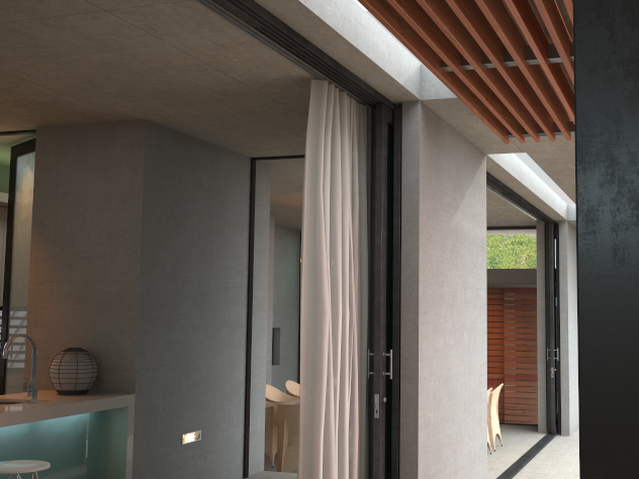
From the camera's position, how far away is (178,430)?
722 centimetres

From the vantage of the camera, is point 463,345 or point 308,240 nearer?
point 308,240

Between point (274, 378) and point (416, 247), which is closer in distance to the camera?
point (416, 247)

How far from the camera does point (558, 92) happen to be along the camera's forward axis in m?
4.93

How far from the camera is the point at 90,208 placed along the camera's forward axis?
6.96m

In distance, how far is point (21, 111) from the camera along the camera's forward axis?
666 cm

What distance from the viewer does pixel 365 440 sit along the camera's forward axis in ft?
19.5

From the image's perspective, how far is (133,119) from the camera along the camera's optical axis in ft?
22.5

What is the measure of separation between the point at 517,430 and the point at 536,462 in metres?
2.72

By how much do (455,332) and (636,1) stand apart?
5328mm

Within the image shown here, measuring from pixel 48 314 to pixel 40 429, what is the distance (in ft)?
4.16

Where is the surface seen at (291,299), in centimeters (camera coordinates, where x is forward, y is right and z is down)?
(1575, -48, 105)

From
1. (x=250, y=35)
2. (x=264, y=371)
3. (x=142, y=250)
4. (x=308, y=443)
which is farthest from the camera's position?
(x=264, y=371)

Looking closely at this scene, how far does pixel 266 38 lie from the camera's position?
15.5 ft

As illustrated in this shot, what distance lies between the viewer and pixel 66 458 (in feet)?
20.4

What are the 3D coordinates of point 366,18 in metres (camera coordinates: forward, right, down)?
(5.00, 0.27, -1.25)

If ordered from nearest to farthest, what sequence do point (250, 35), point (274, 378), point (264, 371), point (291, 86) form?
point (250, 35), point (291, 86), point (264, 371), point (274, 378)

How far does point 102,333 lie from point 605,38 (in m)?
5.70

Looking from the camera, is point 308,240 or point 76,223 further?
point 76,223

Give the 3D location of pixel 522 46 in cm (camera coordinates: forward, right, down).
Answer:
(438, 101, -96)

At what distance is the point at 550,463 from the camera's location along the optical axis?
35.9ft

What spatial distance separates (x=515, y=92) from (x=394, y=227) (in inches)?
56.3

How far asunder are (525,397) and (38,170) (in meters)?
13.1
